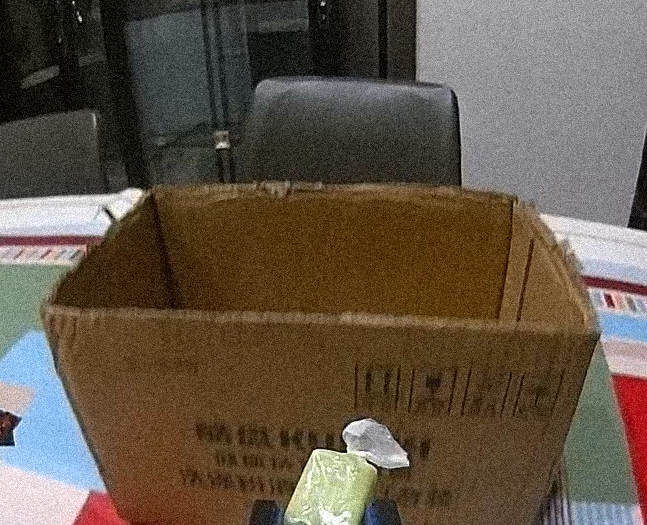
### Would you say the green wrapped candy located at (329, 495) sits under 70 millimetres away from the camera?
No

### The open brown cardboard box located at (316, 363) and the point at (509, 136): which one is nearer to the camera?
The open brown cardboard box located at (316, 363)

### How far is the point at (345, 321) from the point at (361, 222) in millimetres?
Around 146 millimetres

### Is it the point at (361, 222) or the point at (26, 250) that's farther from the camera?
The point at (26, 250)

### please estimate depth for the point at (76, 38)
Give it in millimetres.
Around 1597 millimetres

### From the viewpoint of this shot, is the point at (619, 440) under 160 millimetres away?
No

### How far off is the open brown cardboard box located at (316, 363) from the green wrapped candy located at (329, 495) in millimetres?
Around 89 millimetres

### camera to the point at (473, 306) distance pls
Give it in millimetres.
Around 345 millimetres

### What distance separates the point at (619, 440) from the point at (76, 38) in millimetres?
Around 1867 millimetres

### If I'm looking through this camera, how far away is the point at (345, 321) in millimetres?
Around 192 millimetres

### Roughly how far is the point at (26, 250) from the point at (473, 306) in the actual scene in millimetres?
Around 566 millimetres

